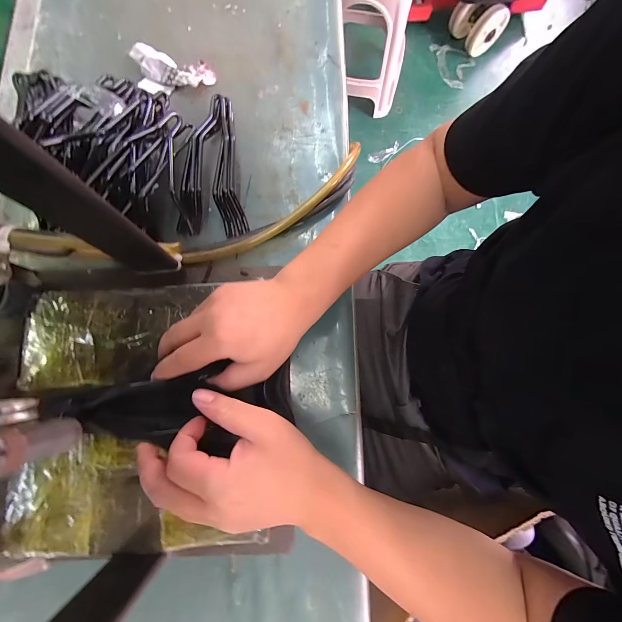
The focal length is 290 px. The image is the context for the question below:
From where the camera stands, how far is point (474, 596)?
22.7 centimetres

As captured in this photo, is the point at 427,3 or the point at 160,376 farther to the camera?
the point at 427,3

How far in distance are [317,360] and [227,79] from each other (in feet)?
1.521

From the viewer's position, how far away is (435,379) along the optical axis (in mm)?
396

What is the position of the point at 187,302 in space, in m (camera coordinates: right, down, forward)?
(-0.154, -0.011, 0.358)

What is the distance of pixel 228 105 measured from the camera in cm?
43.3

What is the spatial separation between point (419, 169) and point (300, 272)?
0.531ft

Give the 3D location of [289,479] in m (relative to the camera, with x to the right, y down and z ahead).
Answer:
(-0.016, 0.129, 0.220)

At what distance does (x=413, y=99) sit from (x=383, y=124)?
25.1 cm

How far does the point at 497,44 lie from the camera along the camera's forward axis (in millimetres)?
1346

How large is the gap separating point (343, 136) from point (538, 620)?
0.570 metres

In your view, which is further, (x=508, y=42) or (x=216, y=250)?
(x=508, y=42)

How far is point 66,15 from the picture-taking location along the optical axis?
1.532 feet

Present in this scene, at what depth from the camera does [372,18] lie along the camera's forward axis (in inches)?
50.24

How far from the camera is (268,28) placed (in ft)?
1.564

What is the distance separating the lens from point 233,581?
342mm

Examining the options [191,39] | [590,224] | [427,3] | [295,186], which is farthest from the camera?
[427,3]

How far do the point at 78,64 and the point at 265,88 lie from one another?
0.301 meters

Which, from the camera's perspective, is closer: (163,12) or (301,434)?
(301,434)

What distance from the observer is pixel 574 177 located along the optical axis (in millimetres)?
240

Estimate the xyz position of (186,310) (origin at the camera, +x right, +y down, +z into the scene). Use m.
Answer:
(-0.154, -0.001, 0.355)

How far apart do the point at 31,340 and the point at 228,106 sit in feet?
1.354

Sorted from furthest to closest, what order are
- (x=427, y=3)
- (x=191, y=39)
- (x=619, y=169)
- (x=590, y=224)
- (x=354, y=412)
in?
(x=427, y=3) > (x=191, y=39) > (x=354, y=412) > (x=590, y=224) > (x=619, y=169)
